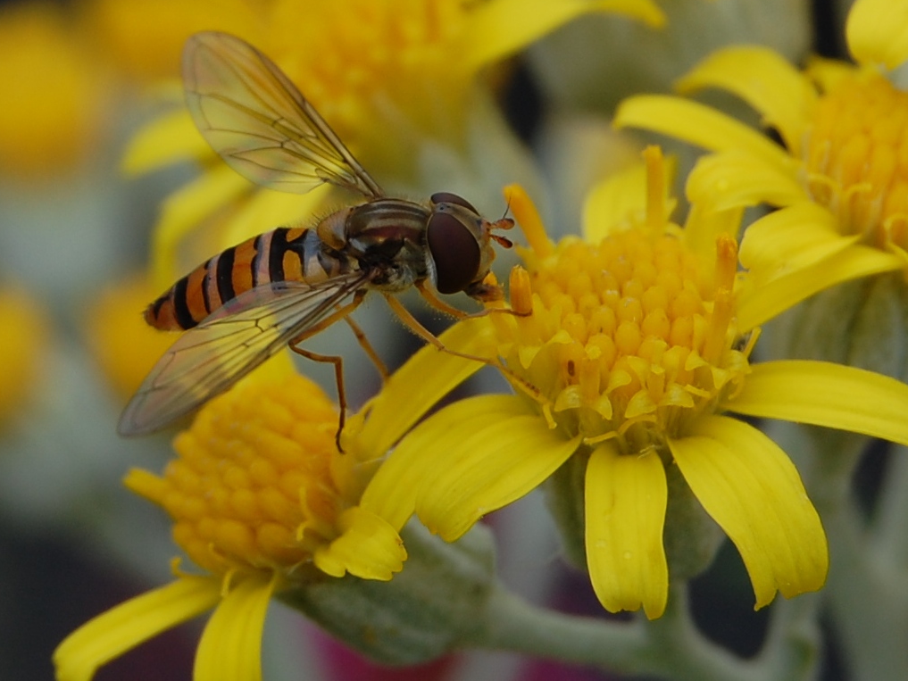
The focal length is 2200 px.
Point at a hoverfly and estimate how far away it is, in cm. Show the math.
Pixel: (295, 259)
Endpoints: (145, 432), (345, 146)
Apparent span = √((345 − 145)² + (432 − 146)²) = 349 px
Physical span ≈ 1.0 cm
Depth = focal length × physical span ÷ apparent span = 2200 × 1.0 ÷ 349 = 6.3 cm
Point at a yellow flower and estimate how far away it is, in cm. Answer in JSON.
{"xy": [645, 405], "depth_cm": 5.6}
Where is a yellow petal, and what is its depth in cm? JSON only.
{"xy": [465, 460], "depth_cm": 5.5}
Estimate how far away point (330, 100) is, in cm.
7.0
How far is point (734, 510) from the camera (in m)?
0.054
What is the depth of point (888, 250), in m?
0.059
